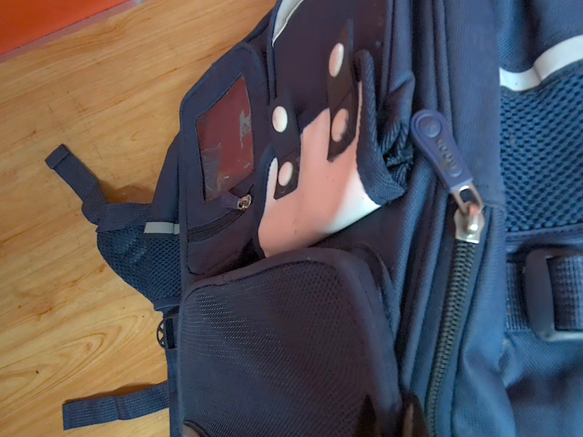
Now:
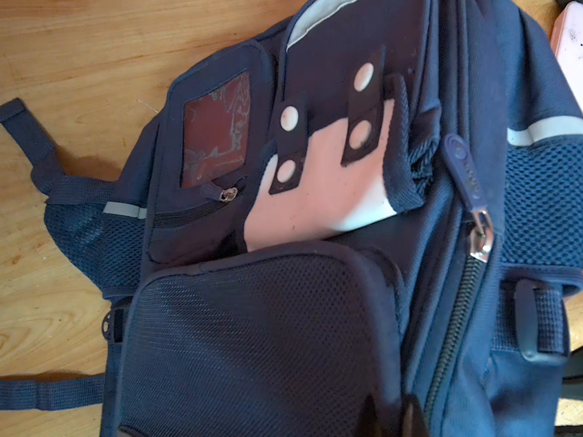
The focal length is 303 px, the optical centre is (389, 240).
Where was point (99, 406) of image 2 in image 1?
hidden
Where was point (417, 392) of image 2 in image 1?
moved
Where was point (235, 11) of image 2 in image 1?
[251, 7]
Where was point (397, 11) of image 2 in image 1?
out of view
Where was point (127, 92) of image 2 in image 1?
[168, 105]
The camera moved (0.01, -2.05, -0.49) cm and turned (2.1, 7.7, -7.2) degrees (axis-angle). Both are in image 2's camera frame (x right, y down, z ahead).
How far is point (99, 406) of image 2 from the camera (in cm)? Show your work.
Same point in image 1: hidden, so can't triangulate
Depth: about 28.5 cm
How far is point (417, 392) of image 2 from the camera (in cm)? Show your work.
Same point in image 1: it moved, so can't triangulate
Depth: about 9.1 cm
